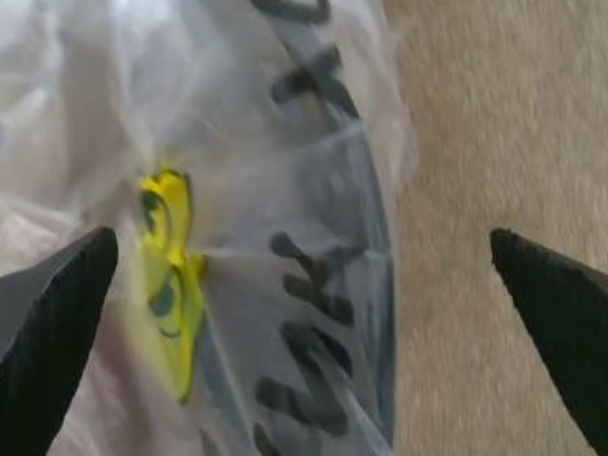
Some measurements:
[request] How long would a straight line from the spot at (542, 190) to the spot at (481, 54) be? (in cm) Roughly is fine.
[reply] Close to 10 cm.
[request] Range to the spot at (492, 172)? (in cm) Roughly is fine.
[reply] Estimated at 38 cm.
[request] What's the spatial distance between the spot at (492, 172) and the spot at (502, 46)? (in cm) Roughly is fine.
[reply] I'd say 8 cm.
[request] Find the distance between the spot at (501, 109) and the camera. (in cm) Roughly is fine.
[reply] Estimated at 38 cm.
